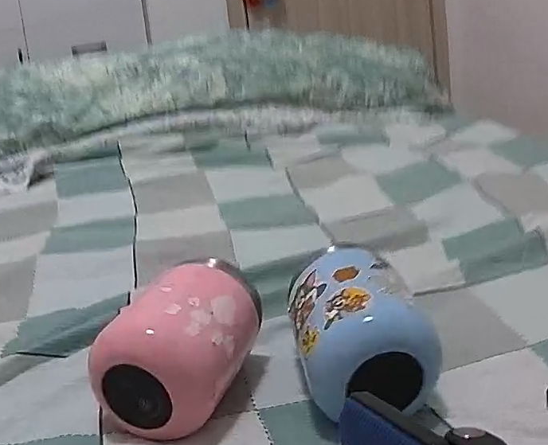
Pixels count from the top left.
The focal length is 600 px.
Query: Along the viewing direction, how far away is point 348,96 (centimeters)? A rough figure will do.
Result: 104 cm
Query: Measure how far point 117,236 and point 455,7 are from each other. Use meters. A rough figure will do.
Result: 2.14 m
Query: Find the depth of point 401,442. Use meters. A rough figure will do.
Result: 0.11 m
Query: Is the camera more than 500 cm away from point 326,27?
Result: no
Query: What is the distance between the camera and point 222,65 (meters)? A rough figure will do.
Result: 1.01 m
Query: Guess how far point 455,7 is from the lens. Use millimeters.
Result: 2324 mm
